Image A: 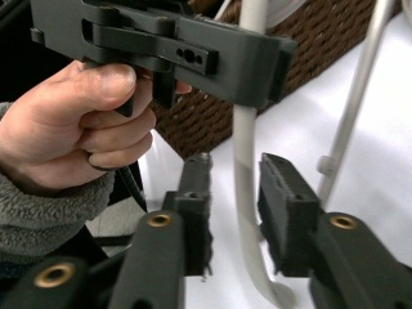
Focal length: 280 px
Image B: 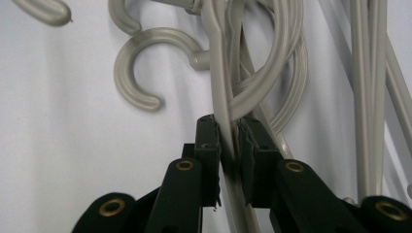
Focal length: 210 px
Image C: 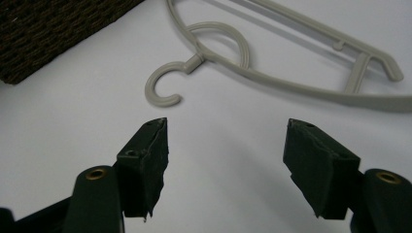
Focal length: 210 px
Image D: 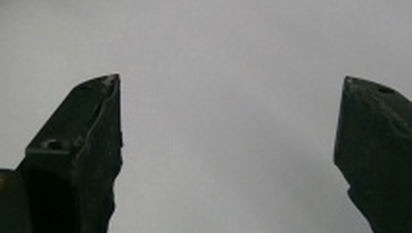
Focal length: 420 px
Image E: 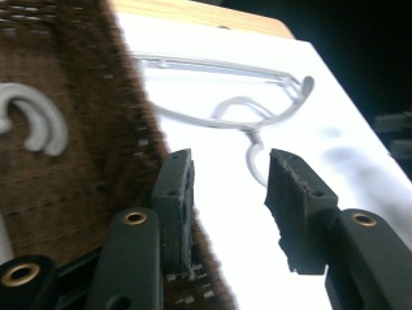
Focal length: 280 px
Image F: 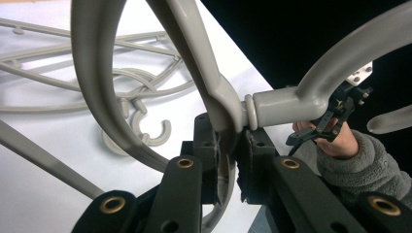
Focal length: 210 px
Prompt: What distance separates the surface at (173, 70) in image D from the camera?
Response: Roughly 10.6 inches.

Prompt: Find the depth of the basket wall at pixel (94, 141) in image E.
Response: Roughly 9.7 inches.

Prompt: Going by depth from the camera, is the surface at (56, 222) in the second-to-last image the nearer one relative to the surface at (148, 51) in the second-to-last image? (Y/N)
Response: Y.

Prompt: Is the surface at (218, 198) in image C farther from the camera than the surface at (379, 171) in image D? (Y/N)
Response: Y.

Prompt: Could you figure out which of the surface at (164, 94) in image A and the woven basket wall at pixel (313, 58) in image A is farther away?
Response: The woven basket wall at pixel (313, 58) in image A.

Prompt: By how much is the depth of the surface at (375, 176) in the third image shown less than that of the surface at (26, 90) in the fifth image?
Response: 6.8 inches.

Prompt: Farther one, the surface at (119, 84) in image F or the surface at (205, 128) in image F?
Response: The surface at (119, 84) in image F.

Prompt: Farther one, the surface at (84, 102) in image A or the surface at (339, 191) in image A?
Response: The surface at (339, 191) in image A.

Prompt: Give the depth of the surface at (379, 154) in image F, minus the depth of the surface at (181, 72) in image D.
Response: 4.5 inches.

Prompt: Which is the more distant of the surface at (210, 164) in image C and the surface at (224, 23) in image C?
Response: The surface at (224, 23) in image C.

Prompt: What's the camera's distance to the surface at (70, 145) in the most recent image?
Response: Roughly 10.6 inches.

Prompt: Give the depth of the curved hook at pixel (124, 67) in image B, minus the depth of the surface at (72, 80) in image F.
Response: -6.1 inches.

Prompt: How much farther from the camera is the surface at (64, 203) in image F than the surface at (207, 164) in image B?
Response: 6.5 inches.

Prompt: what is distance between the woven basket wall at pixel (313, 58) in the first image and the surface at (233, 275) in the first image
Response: Roughly 10.0 inches.

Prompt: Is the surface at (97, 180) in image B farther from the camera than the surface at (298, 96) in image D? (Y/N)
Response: N.

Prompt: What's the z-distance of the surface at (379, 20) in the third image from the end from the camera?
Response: Roughly 9.6 inches.

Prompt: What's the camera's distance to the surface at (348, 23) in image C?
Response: Roughly 9.6 inches.

